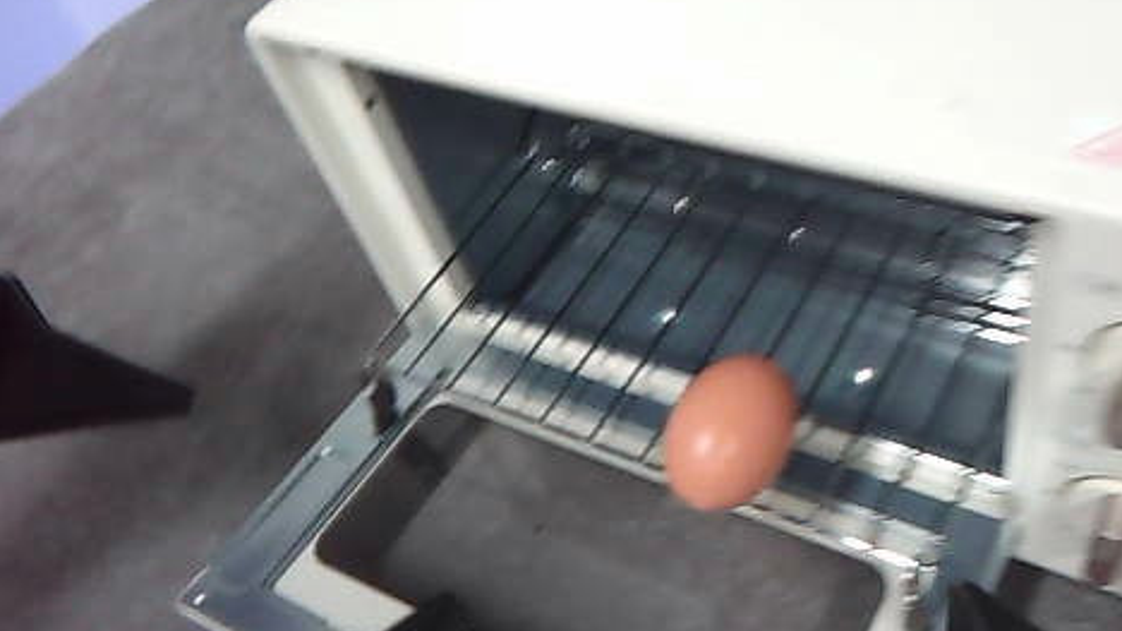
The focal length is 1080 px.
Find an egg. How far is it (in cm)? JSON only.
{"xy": [730, 425], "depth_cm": 38.3}
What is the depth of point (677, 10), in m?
0.353
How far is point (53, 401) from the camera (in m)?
0.432
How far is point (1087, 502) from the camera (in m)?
0.352
